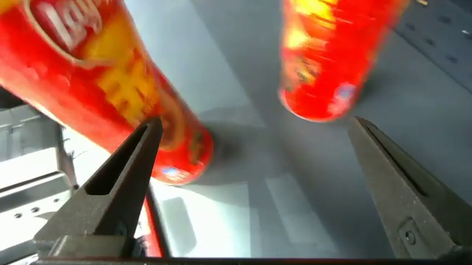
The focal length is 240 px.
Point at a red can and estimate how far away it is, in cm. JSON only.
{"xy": [79, 69], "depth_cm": 9.5}
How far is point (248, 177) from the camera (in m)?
0.214
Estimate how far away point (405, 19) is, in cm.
23.4
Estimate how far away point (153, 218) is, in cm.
21.3
